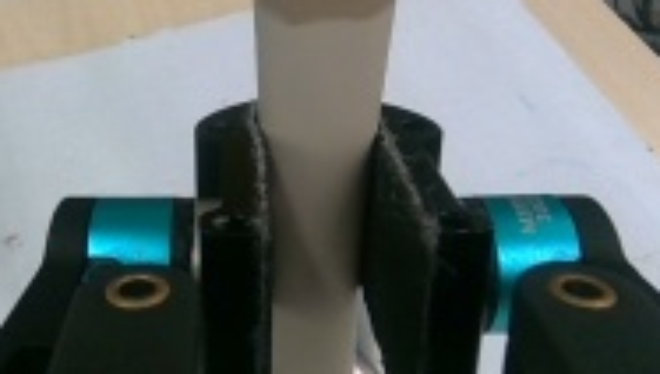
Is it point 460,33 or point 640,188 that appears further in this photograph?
point 460,33

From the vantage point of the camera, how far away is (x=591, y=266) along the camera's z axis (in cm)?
7.6

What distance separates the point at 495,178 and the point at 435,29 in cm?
12.5

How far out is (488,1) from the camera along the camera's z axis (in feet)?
1.784

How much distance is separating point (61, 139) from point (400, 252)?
1.312ft

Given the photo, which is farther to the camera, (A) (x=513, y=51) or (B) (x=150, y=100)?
(A) (x=513, y=51)

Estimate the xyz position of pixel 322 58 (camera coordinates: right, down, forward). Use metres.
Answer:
(-0.001, -0.014, 0.082)

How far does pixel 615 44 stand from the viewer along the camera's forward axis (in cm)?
55.4

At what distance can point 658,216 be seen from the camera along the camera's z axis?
44.2cm

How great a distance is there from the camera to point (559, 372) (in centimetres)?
6.3

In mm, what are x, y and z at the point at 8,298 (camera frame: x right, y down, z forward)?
(-165, 58, 382)

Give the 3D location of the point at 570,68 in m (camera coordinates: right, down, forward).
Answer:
(0.151, -0.076, 0.508)

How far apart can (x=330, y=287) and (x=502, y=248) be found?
30mm

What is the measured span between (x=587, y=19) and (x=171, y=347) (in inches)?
22.00

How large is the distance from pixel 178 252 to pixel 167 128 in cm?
38.9

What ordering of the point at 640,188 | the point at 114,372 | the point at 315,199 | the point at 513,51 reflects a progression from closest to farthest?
1. the point at 114,372
2. the point at 315,199
3. the point at 640,188
4. the point at 513,51

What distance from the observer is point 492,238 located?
0.078m

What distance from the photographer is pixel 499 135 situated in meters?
0.471

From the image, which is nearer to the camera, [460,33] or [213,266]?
[213,266]

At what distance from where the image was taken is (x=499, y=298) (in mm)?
81

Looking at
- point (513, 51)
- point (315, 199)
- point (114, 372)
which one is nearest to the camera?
point (114, 372)

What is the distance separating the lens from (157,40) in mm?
501
